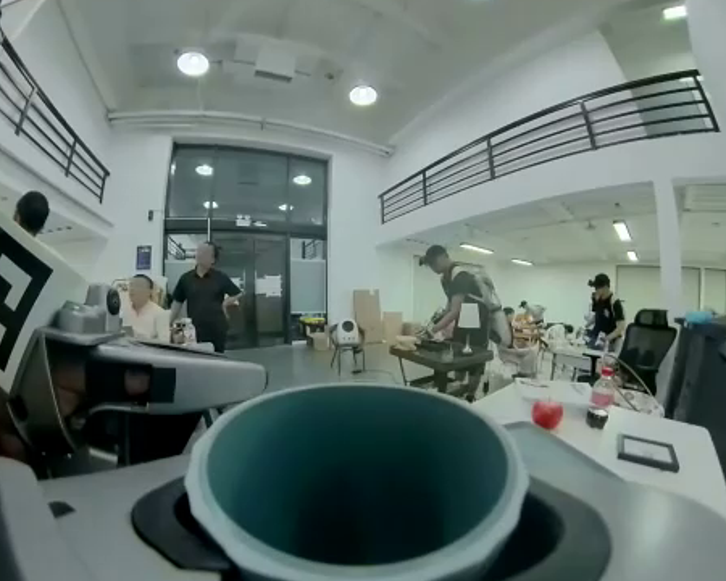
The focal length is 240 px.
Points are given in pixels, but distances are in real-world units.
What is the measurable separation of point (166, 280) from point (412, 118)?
5.770 metres

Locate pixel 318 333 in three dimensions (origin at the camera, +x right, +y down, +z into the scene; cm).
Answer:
(-90.5, 85.9, 485.3)

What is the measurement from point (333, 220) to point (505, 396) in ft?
17.372

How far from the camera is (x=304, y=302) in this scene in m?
5.473

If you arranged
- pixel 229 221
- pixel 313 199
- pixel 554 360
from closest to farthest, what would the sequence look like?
pixel 554 360 < pixel 229 221 < pixel 313 199

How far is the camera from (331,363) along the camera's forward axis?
3.713 m

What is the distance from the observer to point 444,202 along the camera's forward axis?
160.81 inches

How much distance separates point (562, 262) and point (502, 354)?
143.37 inches

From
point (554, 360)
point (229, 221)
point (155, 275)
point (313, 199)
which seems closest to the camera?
point (554, 360)

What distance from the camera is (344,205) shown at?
5639 millimetres

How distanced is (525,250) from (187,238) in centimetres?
715.8

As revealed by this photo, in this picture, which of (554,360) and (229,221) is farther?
(229,221)

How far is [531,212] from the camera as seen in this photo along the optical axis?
10.333 ft

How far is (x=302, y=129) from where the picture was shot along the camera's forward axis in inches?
193.21

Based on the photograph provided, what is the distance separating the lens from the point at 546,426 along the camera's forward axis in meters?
0.459

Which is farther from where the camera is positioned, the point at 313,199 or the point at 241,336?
the point at 313,199

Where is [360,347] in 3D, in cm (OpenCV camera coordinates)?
(-3.3, 83.3, 348.3)

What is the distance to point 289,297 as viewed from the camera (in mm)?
5287

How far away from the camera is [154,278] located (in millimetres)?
3646

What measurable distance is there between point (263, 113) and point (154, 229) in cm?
313.9

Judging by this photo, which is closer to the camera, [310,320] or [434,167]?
[434,167]

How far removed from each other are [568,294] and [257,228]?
280.40 inches

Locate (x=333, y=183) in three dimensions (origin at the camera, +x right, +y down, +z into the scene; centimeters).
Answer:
(-66.9, -248.3, 551.7)
